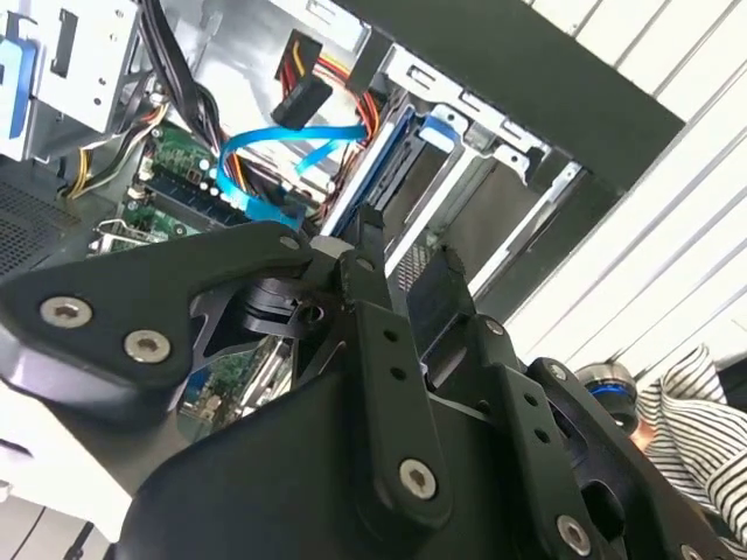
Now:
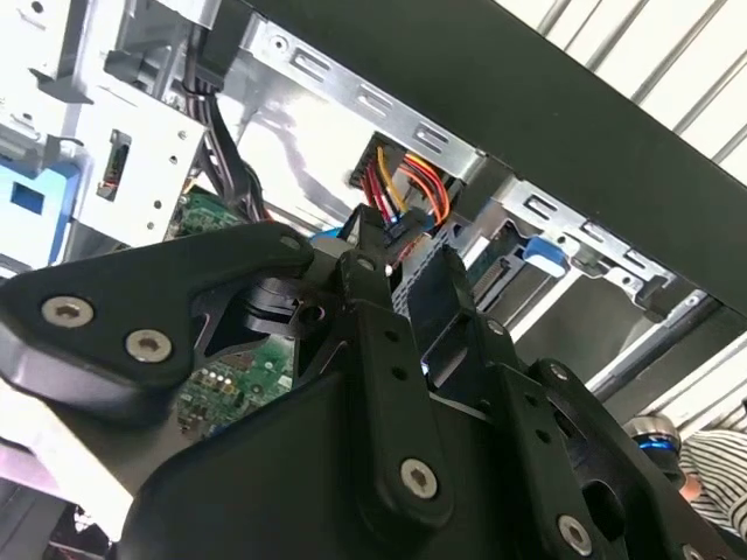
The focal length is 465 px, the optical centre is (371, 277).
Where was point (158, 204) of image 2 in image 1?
[102, 81]
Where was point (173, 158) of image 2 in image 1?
[112, 35]
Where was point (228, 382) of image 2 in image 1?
hidden
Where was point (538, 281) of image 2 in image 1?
[438, 164]
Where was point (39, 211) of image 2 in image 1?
[1, 83]
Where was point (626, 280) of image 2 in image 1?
[514, 159]
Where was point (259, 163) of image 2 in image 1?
[226, 101]
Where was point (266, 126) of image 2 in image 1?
[231, 65]
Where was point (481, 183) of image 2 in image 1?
[369, 56]
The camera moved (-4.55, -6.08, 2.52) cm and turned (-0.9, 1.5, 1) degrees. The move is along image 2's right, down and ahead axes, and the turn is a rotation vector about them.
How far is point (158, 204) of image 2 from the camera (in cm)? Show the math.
Same point in image 1: (102, 81)
Lens distortion: small
With the camera's turn undone = (102, 81) rotated by (0.9, -1.5, -1) degrees = (80, 74)
Shift in y = 74 - 204 = -130 px
Pixels from centre = 74 - 277 = -203 px
Depth = (focal length * move down - pixels from centre * move ahead) / shift = (465 * (-6.08) - (-203) * 2.52) / (-130) = (-2827.2 - (-511.56)) / (-130) = -2315.64 / (-130) = 17.8 cm
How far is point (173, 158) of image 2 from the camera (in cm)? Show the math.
Same point in image 1: (112, 35)
Lens distortion: small
With the camera's turn undone = (112, 35) rotated by (0.9, -1.5, -1) degrees = (89, 27)
Shift in y = 27 - 158 = -131 px
Pixels from centre = 27 - 277 = -250 px
Depth = (focal length * move down - pixels from centre * move ahead) / shift = (465 * (-6.08) - (-250) * 2.52) / (-131) = (-2827.2 - (-630)) / (-131) = -2197.2 / (-131) = 16.8 cm
